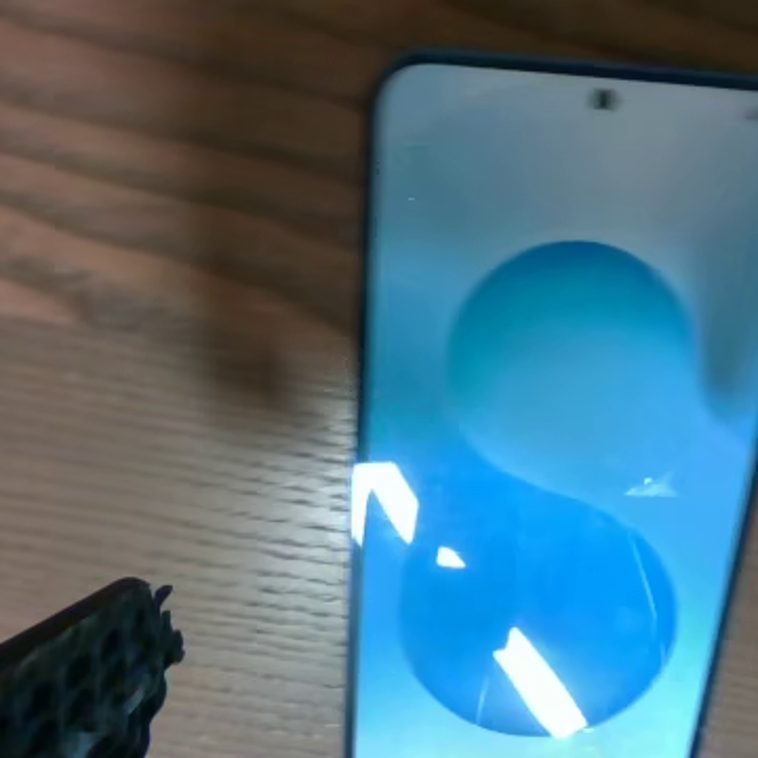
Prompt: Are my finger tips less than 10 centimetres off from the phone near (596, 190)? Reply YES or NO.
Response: YES.

